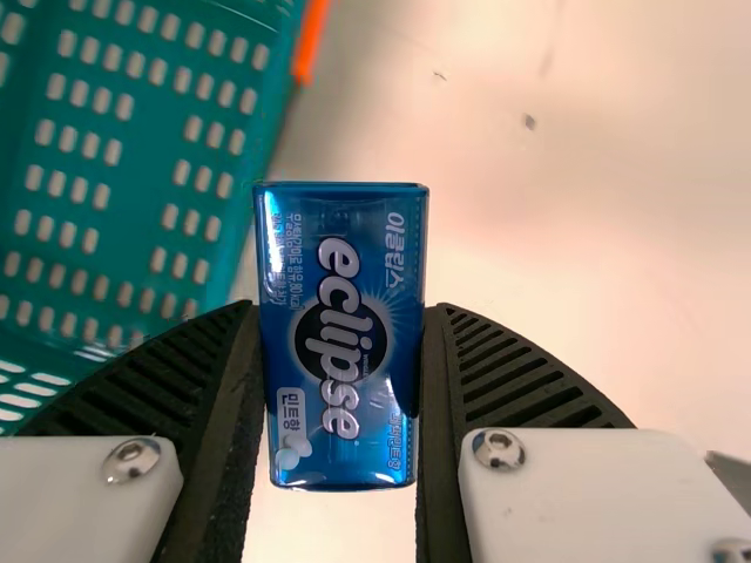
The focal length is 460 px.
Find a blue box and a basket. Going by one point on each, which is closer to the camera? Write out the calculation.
Blue box: pixel (340, 246), depth: about 10.3 cm
Basket: pixel (142, 108), depth: about 24.0 cm
Compare the depths: 10.3 < 24.0
Closer: blue box
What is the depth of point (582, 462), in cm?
6.4
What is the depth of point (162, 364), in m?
0.094
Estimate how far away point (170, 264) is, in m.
0.249
